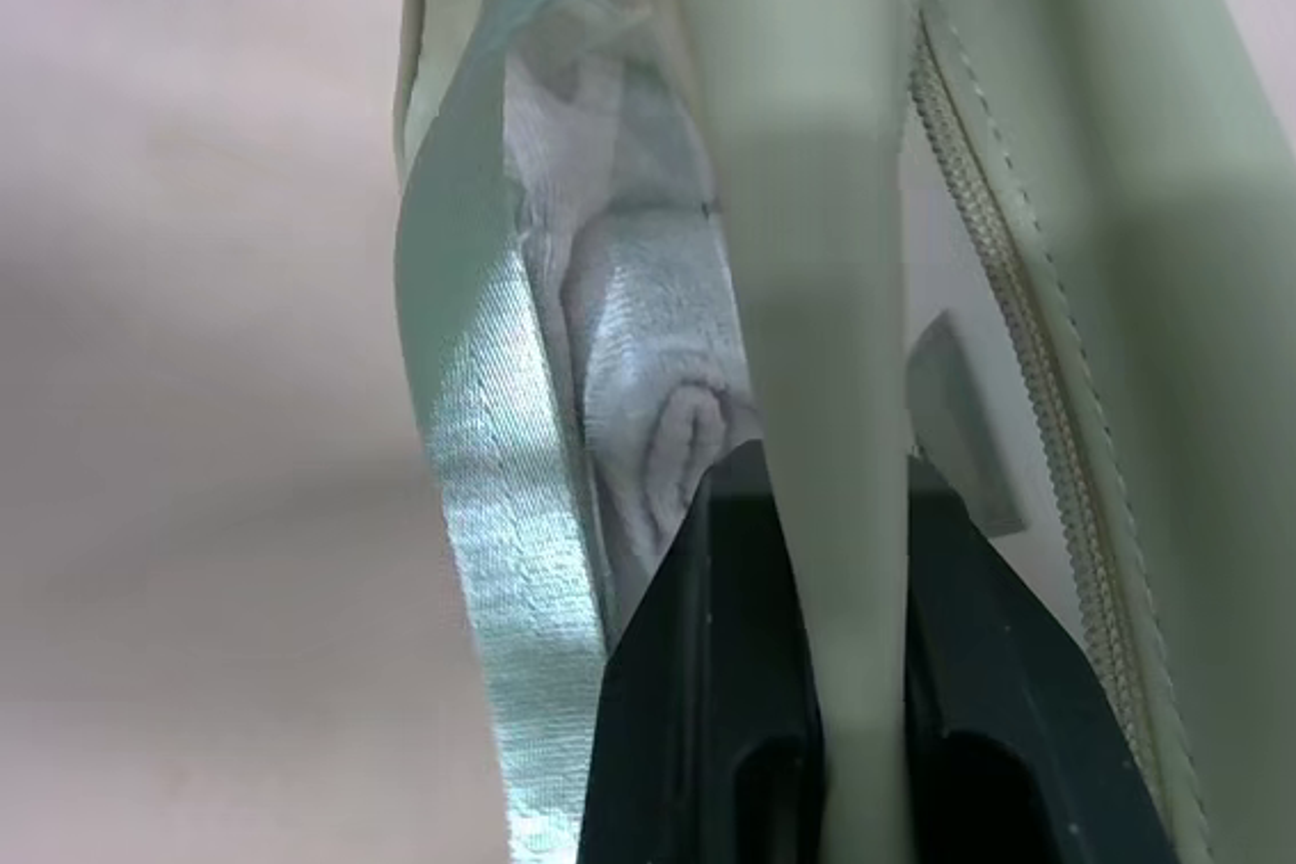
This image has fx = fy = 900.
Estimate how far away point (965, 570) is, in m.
0.066
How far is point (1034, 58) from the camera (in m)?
0.082
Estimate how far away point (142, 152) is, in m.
0.209
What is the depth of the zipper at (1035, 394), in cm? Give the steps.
Physical size ≈ 7.3 cm
Edges: (920, 26), (1165, 805)
Apparent size = √((1165 - 920)² + (805 - 26)²) = 817 px
Depth = focal length · physical size / apparent size = 900 · 7.3 / 817 = 8.0 cm
